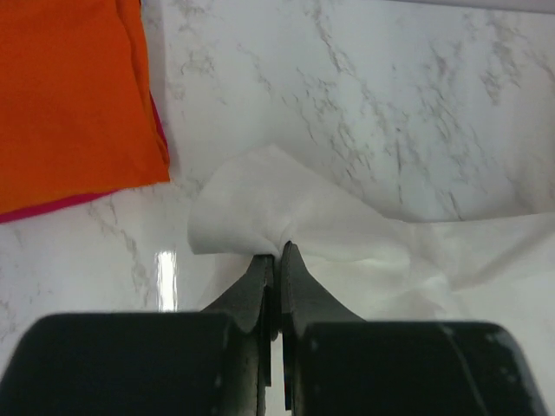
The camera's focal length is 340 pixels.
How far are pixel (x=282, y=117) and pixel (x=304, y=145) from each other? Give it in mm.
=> Close to 44 millimeters.
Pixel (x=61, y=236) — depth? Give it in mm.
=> I'd estimate 372 millimeters.
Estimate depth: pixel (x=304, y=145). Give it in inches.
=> Around 16.6 inches.
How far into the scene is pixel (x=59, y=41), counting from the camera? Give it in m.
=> I'd say 0.294 meters.
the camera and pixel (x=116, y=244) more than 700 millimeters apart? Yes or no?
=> No.
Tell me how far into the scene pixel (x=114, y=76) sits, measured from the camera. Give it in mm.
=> The camera is 311 millimeters from pixel (x=114, y=76).
